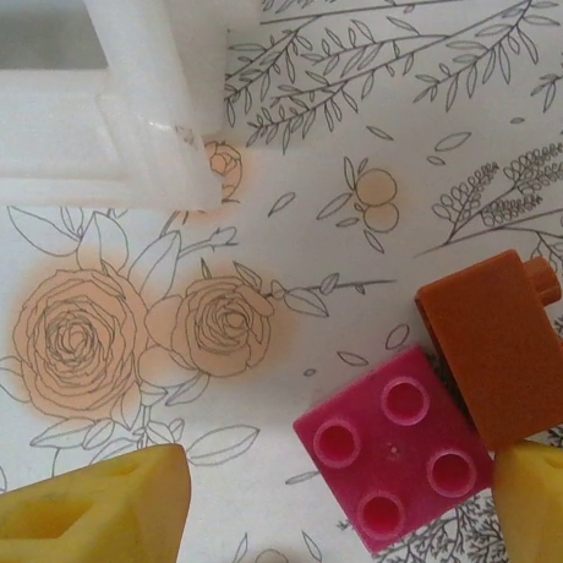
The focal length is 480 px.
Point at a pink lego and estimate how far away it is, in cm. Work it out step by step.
Location: (395, 449)
Edge pixels: (356, 383), (437, 517)
Apparent size = √((437 - 356)² + (517 - 383)²) = 157 px
Physical size ≈ 3.0 cm
Depth = focal length × physical size / apparent size = 480 × 3.0 / 157 = 9.2 cm
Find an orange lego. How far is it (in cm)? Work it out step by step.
Location: (520, 376)
Edge pixels: (474, 266), (550, 426)
Apparent size = √((550 - 474)² + (426 - 266)²) = 177 px
Physical size ≈ 3.1 cm
Depth = focal length × physical size / apparent size = 480 × 3.1 / 177 = 8.4 cm
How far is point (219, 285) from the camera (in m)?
0.125
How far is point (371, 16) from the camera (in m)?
0.124
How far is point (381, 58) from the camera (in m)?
0.123
